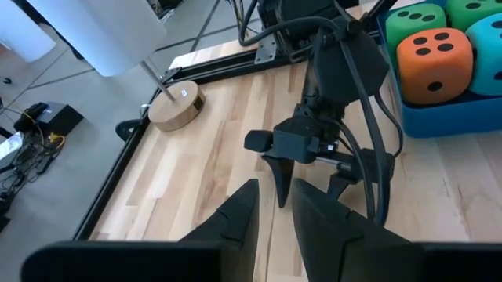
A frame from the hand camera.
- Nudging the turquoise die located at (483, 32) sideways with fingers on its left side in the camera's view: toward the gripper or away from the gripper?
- Away from the gripper.
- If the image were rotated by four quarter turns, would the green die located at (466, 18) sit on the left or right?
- Right.
